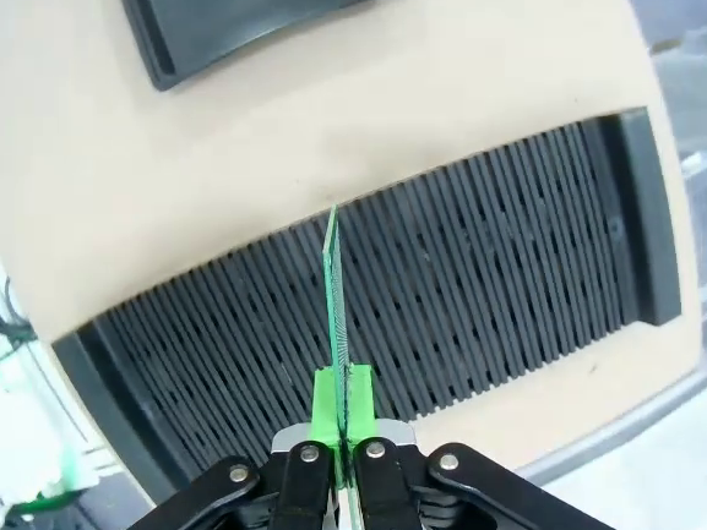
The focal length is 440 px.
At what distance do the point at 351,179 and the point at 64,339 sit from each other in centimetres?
25.2

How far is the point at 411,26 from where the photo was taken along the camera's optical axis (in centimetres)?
29.1

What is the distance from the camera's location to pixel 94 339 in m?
0.303

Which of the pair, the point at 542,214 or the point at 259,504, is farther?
the point at 542,214

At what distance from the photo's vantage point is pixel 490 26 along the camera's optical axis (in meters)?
0.292

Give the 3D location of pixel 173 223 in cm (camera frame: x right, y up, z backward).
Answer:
(-13.7, 3.2, -31.8)

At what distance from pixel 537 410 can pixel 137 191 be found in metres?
0.390

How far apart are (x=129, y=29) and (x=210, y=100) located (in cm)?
9.6

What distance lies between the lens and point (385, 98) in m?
0.304

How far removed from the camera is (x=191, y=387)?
326mm

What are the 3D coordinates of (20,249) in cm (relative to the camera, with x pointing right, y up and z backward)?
(-29.4, 1.7, -31.4)

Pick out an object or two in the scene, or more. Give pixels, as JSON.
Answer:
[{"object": "BCB", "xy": [333, 310]}]

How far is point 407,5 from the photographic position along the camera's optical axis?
28.8cm

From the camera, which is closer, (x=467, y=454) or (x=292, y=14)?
(x=467, y=454)

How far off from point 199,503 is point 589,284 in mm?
329

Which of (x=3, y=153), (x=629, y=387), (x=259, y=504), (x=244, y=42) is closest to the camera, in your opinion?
(x=259, y=504)

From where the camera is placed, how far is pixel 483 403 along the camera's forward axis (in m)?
0.364

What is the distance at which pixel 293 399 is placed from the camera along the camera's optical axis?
331 millimetres
